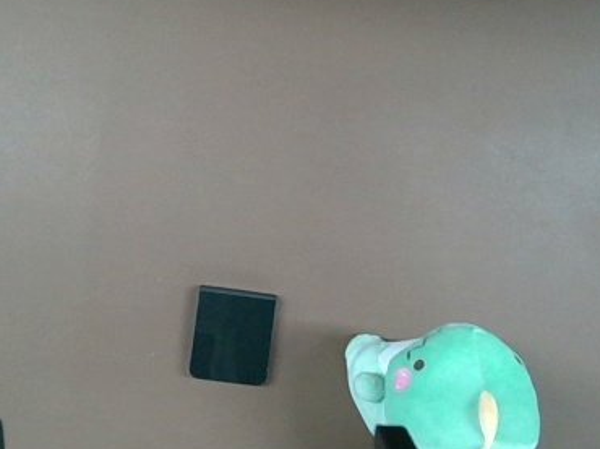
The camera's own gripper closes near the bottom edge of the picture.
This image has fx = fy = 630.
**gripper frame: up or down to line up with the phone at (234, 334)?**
down

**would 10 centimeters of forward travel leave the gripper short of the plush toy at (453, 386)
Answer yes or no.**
yes

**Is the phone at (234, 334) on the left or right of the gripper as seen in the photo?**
right

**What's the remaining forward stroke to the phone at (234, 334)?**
40.7 centimeters

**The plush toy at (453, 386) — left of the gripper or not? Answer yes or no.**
no

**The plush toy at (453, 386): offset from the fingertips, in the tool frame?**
right: 15.7 centimeters; down: 8.5 centimeters; forward: 24.0 centimeters

